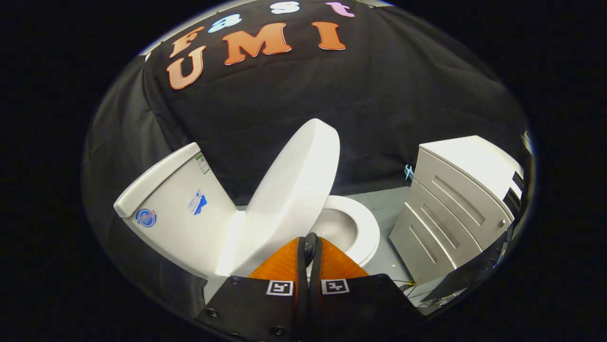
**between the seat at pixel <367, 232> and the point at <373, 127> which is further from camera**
the point at <373, 127>

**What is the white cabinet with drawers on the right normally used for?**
Storing things

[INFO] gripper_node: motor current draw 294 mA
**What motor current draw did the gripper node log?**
The gripper node logged a motor current draw of 294 mA.

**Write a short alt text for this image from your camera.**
A fisheye view of a gripper in front of a white toilet and a white drawer unit, with colourful letters on a black backdrop.

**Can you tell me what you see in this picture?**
Your orange-fingered gripper is in front of a white toilet with its lid partly raised, beside a white drawer unit, with a black cloth and cut-out letters behind them.

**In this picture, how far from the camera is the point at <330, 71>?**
30.1 inches

